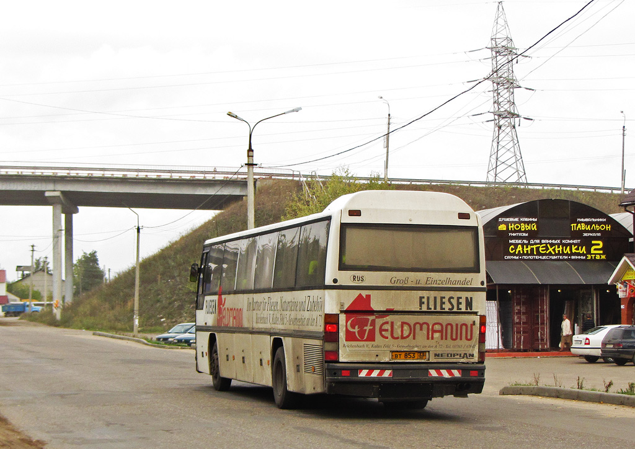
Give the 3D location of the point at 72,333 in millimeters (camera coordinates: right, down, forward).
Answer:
(-15739, 7024, 51500)

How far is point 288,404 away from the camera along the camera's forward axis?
13.5 metres

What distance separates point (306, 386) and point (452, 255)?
307 cm

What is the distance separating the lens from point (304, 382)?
12602mm

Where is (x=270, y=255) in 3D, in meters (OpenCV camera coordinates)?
(-0.86, 0.57, 14.70)

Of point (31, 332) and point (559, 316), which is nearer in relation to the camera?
point (559, 316)

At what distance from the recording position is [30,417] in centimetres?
1221

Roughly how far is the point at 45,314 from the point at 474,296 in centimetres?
6702

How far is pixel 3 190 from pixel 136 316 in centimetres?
2301

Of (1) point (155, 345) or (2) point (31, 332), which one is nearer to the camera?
(1) point (155, 345)

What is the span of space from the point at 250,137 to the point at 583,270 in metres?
15.4

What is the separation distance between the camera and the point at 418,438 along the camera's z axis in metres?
9.95

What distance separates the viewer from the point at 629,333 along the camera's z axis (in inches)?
1081

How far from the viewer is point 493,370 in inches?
984

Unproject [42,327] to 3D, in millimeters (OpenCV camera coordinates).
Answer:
(-22019, 8267, 64250)

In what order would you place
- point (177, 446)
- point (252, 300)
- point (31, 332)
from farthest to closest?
point (31, 332) > point (252, 300) > point (177, 446)

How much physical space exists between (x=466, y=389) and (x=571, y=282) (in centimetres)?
2292

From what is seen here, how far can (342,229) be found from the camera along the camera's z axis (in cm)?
1218

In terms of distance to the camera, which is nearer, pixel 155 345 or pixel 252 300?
pixel 252 300

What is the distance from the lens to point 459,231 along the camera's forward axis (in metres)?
12.7

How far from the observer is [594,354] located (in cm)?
2822

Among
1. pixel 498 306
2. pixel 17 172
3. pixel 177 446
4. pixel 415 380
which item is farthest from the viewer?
pixel 17 172

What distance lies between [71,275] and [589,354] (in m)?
57.9
